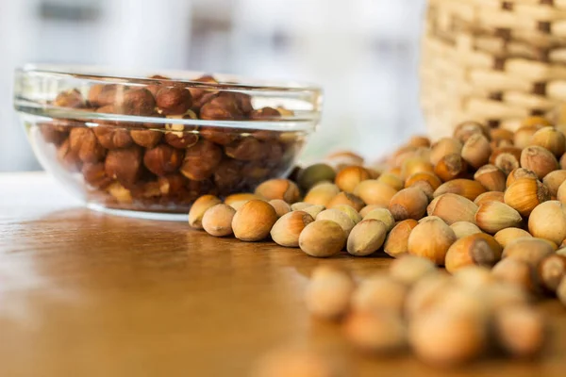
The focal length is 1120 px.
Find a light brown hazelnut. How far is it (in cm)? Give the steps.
Pixel: (473, 252)
Endpoints: (445, 259), (500, 245)
Size in the image = sqrt((500 - 445)^2 + (259 - 245)^2) = 57 px
Physical size ≈ 1.9 cm
Distance from the camera = focal length * physical size / size in the image = 1120 * 1.9 / 57 = 37.3 cm
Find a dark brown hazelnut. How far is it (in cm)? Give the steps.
Pixel: (162, 159)
Endpoints: (143, 161), (182, 157)
Size in the image = sqrt((182 - 143)^2 + (161 - 157)^2) = 39 px
Physical size ≈ 1.6 cm
Distance from the camera = focal length * physical size / size in the image = 1120 * 1.6 / 39 = 45.9 cm
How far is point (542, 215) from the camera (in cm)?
40.7
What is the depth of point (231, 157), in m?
0.479
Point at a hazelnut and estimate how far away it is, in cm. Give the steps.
Pixel: (375, 332)
Endpoints: (343, 325), (406, 336)
Size in the image = sqrt((406 - 343)^2 + (336 - 325)^2) = 64 px
Physical size ≈ 1.7 cm
Distance from the camera = focal length * physical size / size in the image = 1120 * 1.7 / 64 = 29.8 cm
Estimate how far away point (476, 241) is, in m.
0.383
